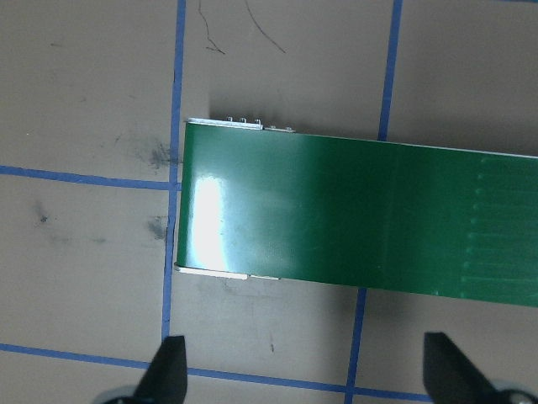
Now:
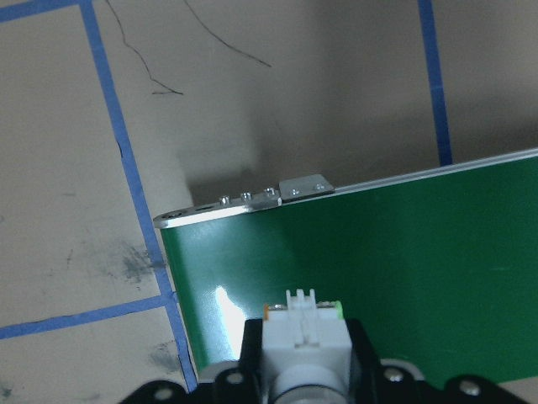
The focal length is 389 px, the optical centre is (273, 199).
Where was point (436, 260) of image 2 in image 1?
[346, 193]
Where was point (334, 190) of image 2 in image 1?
[296, 131]
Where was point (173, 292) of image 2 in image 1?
[177, 183]
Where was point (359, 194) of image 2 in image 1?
[310, 138]
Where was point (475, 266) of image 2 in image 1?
[368, 204]
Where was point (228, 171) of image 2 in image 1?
[238, 112]
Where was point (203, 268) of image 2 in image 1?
[204, 155]
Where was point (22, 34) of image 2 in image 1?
out of view
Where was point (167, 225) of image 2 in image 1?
[191, 121]
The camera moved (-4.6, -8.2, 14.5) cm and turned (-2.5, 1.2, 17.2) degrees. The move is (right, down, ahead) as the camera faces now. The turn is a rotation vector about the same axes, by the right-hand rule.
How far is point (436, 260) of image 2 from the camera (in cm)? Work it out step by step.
Same point in image 1: (346, 193)
Lens distortion: small
Corrected for the turn = (346, 193) rotated by (2.5, -1.2, -17.2) degrees = (330, 156)
Parallax in x = 330 − 436 = -106 px
Pixels from centre = 330 − 273 = 57 px
Depth = (focal length × move right − pixels from centre × move ahead) / parallax = (389 × (-4.6) − 57 × 14.5) / (-106) = (-1789.4 − 826.5) / (-106) = -2615.9 / (-106) = 24.7 cm
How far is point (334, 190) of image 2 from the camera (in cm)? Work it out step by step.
Same point in image 1: (296, 131)
Lens distortion: small
Corrected for the turn = (296, 131) rotated by (2.5, -1.2, -17.2) degrees = (264, 111)
Parallax in y = 111 − 190 = -79 px
Pixels from centre = 111 − 199 = -88 px
Depth = (focal length × move down − pixels from centre × move ahead) / parallax = (389 × (-8.2) − (-88) × 14.5) / (-79) = (-3189.8 − (-1276)) / (-79) = -1913.8 / (-79) = 24.2 cm
